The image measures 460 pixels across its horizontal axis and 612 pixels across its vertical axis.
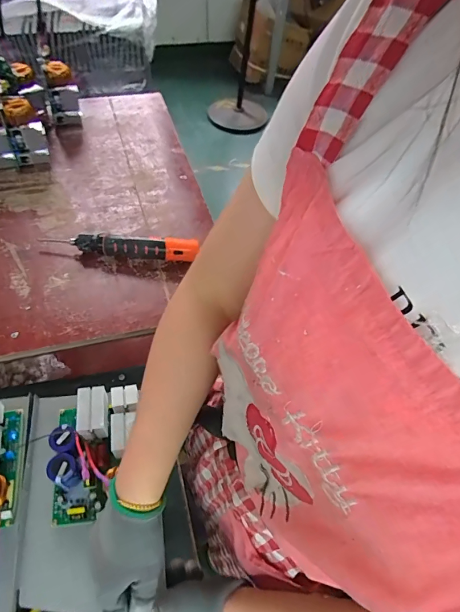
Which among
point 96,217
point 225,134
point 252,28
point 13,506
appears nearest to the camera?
point 13,506

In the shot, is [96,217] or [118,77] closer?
[96,217]

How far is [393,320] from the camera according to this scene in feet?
0.588

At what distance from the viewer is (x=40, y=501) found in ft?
1.405

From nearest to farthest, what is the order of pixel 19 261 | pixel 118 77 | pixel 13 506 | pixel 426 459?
pixel 426 459, pixel 13 506, pixel 19 261, pixel 118 77

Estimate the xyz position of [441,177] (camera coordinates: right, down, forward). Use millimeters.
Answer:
(90, -53, 180)

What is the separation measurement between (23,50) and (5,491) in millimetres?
2102

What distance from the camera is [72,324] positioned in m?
0.622

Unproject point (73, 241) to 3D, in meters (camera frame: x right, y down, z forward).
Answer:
(-0.295, -0.116, 0.714)

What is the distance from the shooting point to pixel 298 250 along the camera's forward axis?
0.214 meters

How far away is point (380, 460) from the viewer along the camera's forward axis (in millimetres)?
184

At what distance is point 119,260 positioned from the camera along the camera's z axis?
72.6 centimetres

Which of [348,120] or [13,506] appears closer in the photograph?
[348,120]

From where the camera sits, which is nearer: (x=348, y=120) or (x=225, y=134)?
(x=348, y=120)

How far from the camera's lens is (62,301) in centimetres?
65.1

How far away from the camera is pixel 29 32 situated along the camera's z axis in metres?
1.805

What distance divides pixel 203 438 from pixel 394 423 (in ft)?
0.976

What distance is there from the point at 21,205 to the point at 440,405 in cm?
85.0

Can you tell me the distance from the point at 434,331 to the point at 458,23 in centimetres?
12.6

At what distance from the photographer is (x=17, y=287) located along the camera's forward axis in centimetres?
65.9

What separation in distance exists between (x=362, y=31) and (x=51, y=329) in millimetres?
569

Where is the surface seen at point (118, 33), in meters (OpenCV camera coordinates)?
(-0.511, -1.203, 1.832)

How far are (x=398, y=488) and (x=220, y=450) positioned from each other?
24.4 centimetres
